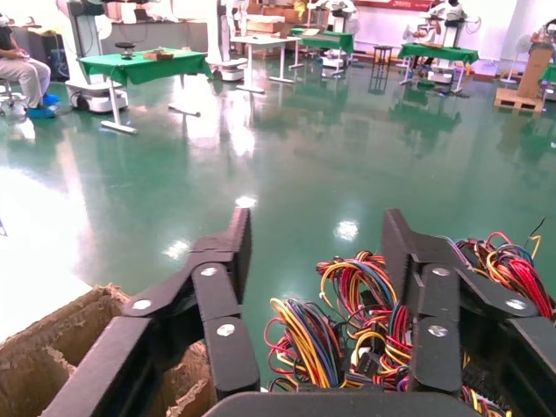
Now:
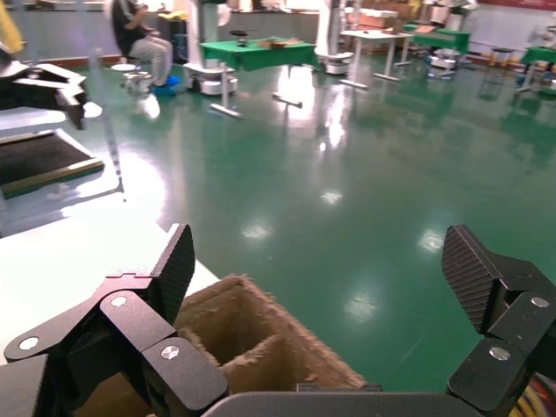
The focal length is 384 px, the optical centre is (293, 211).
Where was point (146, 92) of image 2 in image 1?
[24, 115]
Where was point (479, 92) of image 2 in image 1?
[368, 87]
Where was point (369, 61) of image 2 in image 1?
[264, 66]
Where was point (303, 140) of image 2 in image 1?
[206, 148]
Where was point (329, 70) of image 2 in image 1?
[224, 77]
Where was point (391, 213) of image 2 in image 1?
[297, 209]
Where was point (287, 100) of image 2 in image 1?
[184, 111]
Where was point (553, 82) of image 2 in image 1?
[429, 74]
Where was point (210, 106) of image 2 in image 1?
[101, 124]
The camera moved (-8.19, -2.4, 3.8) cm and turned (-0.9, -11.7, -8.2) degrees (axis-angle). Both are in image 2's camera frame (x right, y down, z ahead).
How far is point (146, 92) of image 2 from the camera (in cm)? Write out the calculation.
Same point in image 1: (24, 115)
Lens distortion: small
Without the rotation = (24, 115) rotated by (0.9, 11.7, 8.2) degrees = (141, 91)
Disparity in x = 141 − 146 = -5 px, too small to triangulate
Depth ≈ 447.5 cm
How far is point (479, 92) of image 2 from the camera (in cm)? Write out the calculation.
Same point in image 1: (368, 87)
Lens distortion: small
Without the rotation = (368, 87) rotated by (0.9, 11.7, 8.2) degrees = (474, 90)
Disparity in x = 474 − 479 = -5 px, too small to triangulate
Depth ≈ 537.6 cm
